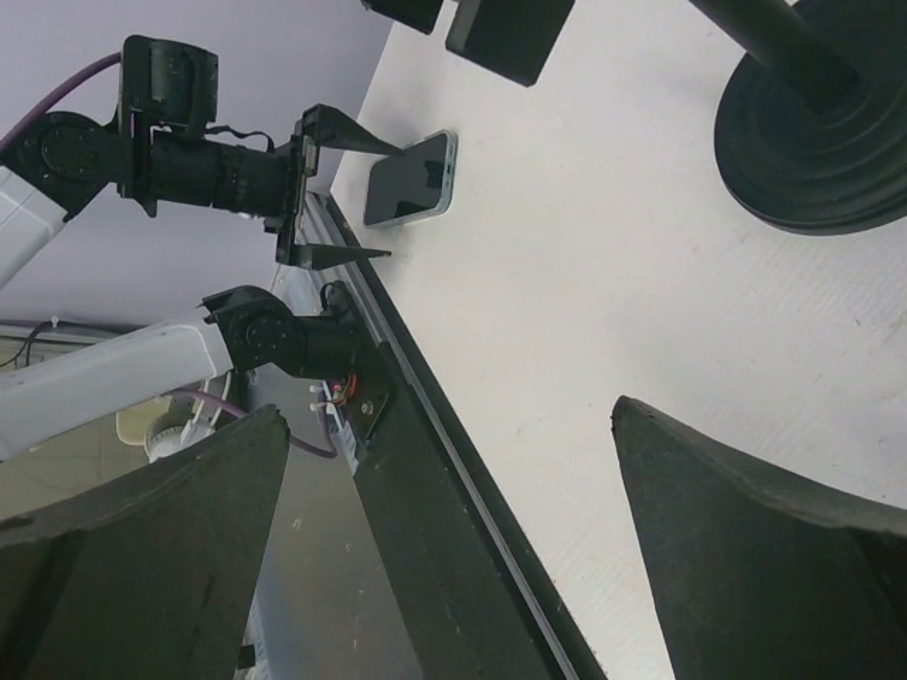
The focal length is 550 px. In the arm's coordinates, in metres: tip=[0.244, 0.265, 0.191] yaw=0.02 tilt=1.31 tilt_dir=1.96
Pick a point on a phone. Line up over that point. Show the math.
Phone: at (411, 184)
Where the gripper would land: (765, 439)
Gap right in the image: about -0.288 m
Gap up in the image: about 0.258 m
Image right, in the arm's axes = (cos(yaw), sin(yaw)) = (cos(0.02), sin(0.02)) = (1.000, 0.020)
Image up, in the arm's axes = (-sin(yaw), cos(yaw)) = (-0.020, 1.000)
Move = gap right * image right + gap up * image up = -0.288 * (1.000, 0.020) + 0.258 * (-0.020, 1.000) = (-0.293, 0.252) m
Target = tip + move = (0.244, 0.265) + (-0.293, 0.252) = (-0.049, 0.517) m
Distance to move = sqrt((-0.293)^2 + 0.252^2) = 0.386 m
Already lined up (within 0.02 m)? 0.386 >= 0.02, so no
